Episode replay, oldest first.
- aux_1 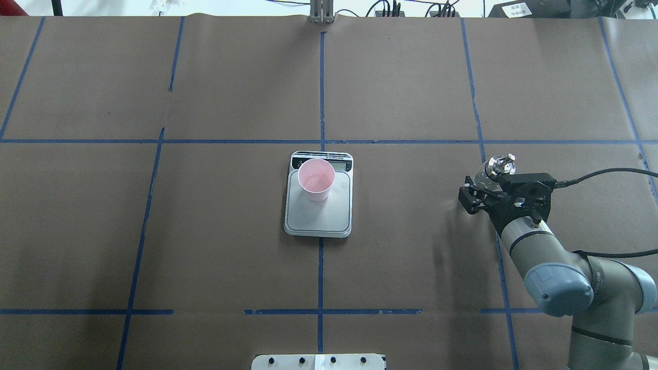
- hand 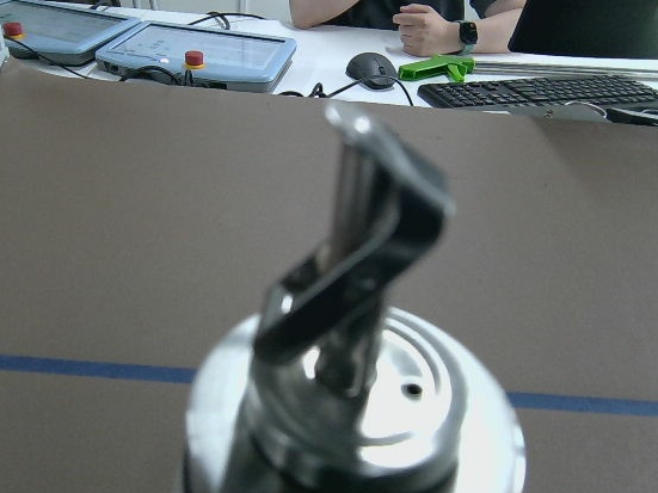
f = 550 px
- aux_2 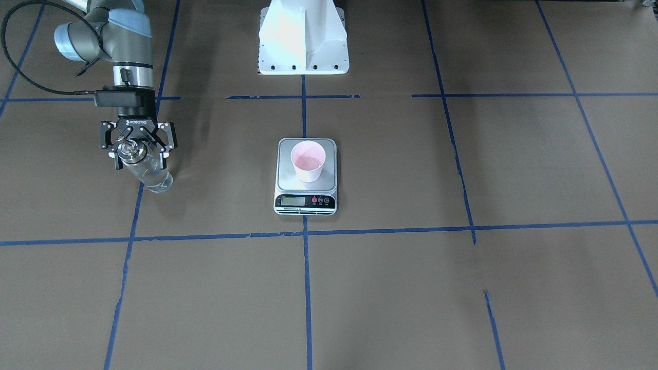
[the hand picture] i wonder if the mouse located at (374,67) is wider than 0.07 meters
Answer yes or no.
Yes.
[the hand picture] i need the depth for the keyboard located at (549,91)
0.933 meters.
